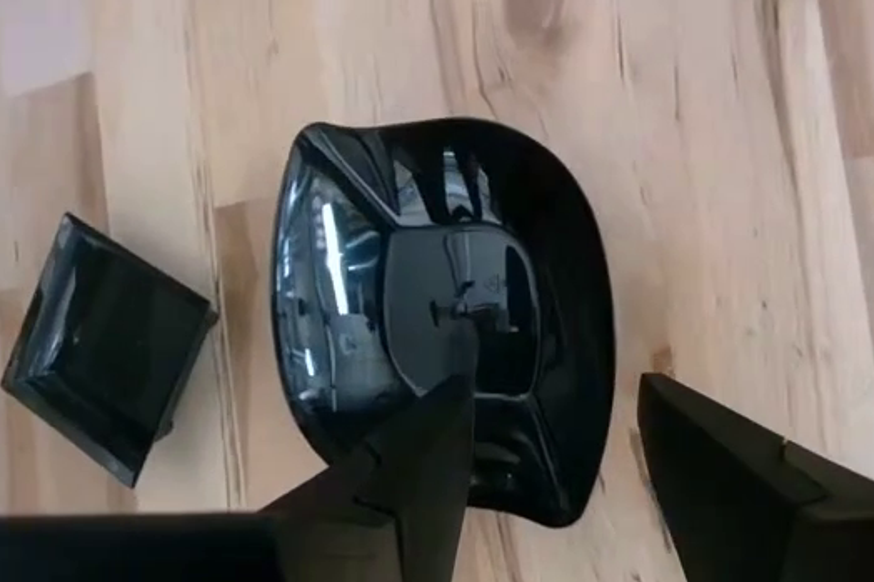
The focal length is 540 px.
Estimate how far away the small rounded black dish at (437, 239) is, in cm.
12.7
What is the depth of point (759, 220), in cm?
12.9
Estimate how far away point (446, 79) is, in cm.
15.1
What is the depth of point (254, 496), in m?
0.165
